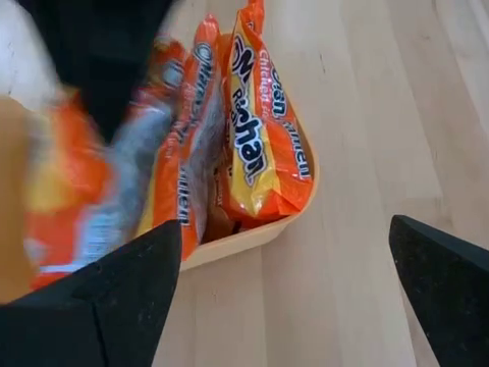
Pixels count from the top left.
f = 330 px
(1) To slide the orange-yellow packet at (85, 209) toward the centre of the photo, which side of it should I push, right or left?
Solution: left
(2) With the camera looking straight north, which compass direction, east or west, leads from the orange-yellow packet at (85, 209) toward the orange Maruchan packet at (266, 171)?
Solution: east
